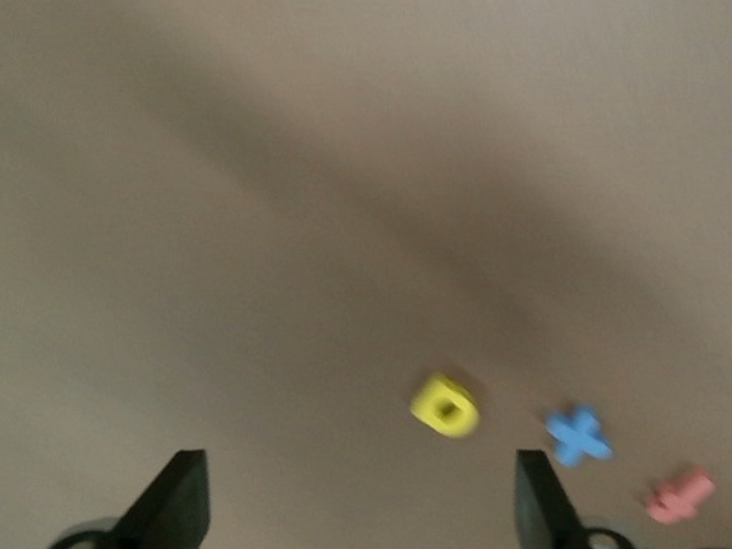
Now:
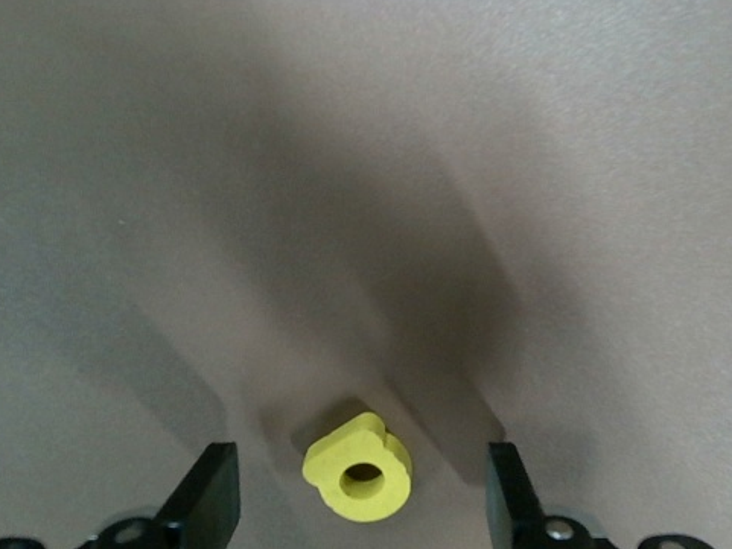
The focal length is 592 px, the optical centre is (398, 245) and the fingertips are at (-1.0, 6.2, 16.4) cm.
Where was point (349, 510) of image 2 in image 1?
[442, 429]
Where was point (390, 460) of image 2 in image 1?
[458, 398]
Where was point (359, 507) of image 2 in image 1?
[448, 428]
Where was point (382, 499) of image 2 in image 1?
[462, 424]
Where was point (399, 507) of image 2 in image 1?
[474, 430]
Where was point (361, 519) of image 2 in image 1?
[450, 436]
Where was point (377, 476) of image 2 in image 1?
[456, 410]
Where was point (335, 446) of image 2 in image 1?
[426, 395]
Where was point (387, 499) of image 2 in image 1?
[462, 420]
